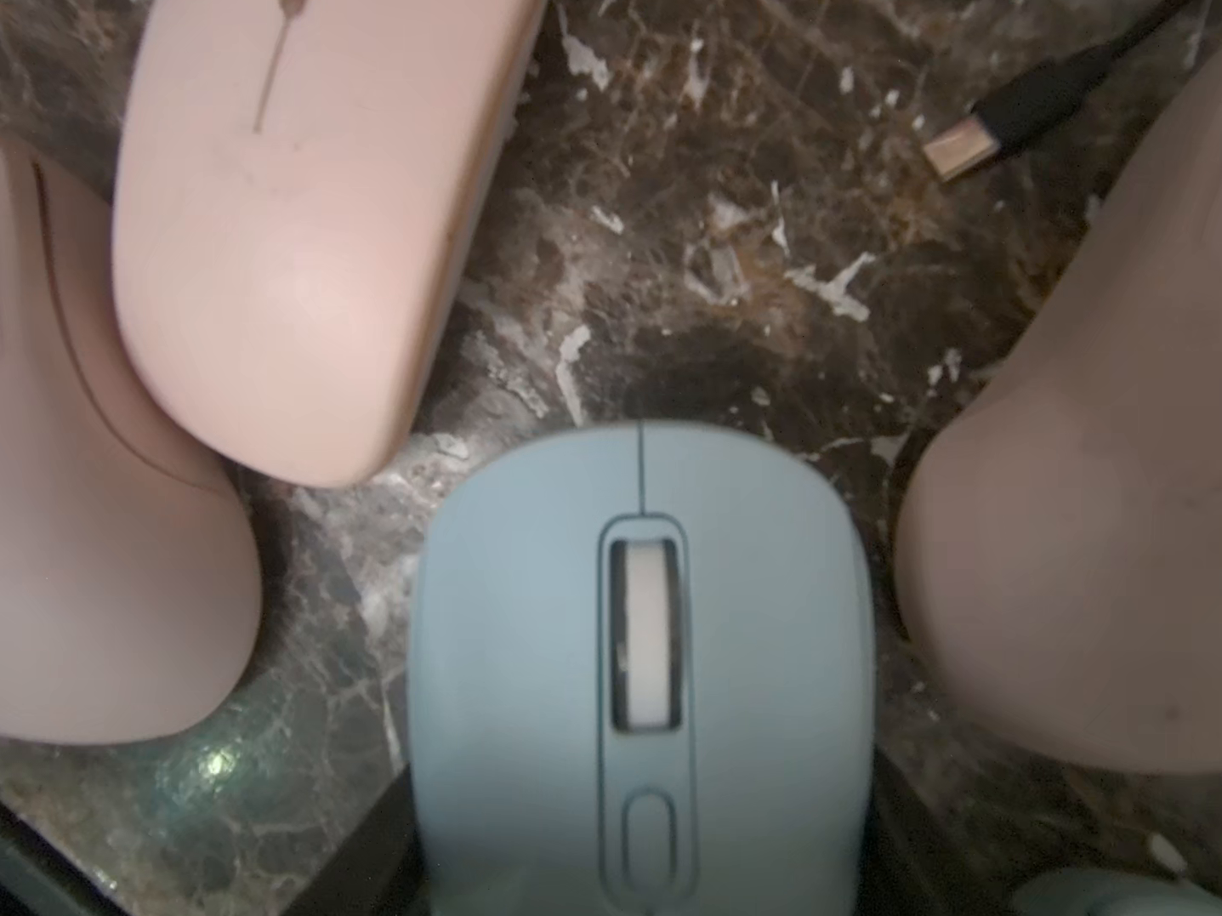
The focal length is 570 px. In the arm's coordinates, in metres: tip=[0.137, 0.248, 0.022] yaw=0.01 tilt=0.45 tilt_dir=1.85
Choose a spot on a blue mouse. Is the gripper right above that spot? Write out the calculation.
Blue mouse: pixel (639, 625)
Spot straight below the gripper: (648, 748)
Gap right in the picture: about 0.002 m
Gap up in the picture: about 0.031 m
Picture right, in the arm's axes = (cos(yaw), sin(yaw)) = (cos(0.01), sin(0.01)) = (1.000, 0.010)
Picture up, in the arm's axes = (-sin(yaw), cos(yaw)) = (-0.010, 1.000)
Move = gap right * picture right + gap up * picture up = 0.002 * (1.000, 0.010) + 0.031 * (-0.010, 1.000) = (0.002, 0.031) m
Goal = tip + move = (0.137, 0.248) + (0.002, 0.031) = (0.139, 0.279) m
Distance to move = sqrt(0.002^2 + 0.031^2) = 0.031 m
Lined up (within 0.02 m)? 0.031 >= 0.02, so no
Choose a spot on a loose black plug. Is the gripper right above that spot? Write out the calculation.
Loose black plug: pixel (969, 146)
Spot straight below the gripper: (648, 748)
Gap right in the picture: about 0.051 m
Gap up in the picture: about 0.092 m
Picture right, in the arm's axes = (cos(yaw), sin(yaw)) = (cos(0.01), sin(0.01)) = (1.000, 0.010)
Picture up, in the arm's axes = (-sin(yaw), cos(yaw)) = (-0.010, 1.000)
Move = gap right * picture right + gap up * picture up = 0.051 * (1.000, 0.010) + 0.092 * (-0.010, 1.000) = (0.050, 0.093) m
Goal = tip + move = (0.137, 0.248) + (0.050, 0.093) = (0.187, 0.341) m
Distance to move = sqrt(0.050^2 + 0.093^2) = 0.106 m
Lined up (within 0.02 m)? 0.106 >= 0.02, so no
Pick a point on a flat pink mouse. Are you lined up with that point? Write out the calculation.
Flat pink mouse: pixel (326, 182)
Spot straight below the gripper: (648, 748)
Gap right in the picture: about -0.045 m
Gap up in the picture: about 0.083 m
Picture right, in the arm's axes = (cos(yaw), sin(yaw)) = (cos(0.01), sin(0.01)) = (1.000, 0.010)
Picture up, in the arm's axes = (-sin(yaw), cos(yaw)) = (-0.010, 1.000)
Move = gap right * picture right + gap up * picture up = -0.045 * (1.000, 0.010) + 0.083 * (-0.010, 1.000) = (-0.046, 0.083) m
Goal = tip + move = (0.137, 0.248) + (-0.046, 0.083) = (0.091, 0.331) m
Distance to move = sqrt((-0.046)^2 + 0.083^2) = 0.095 m
Lined up (within 0.02 m)? 0.095 >= 0.02, so no
